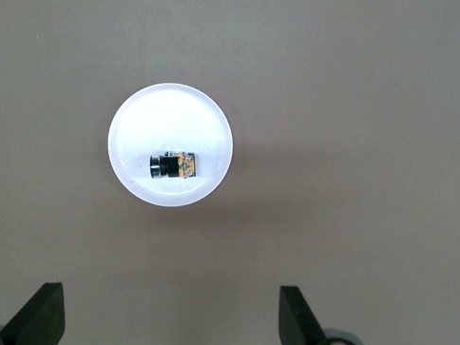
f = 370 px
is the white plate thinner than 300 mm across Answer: yep
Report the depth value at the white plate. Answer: approx. 555 mm
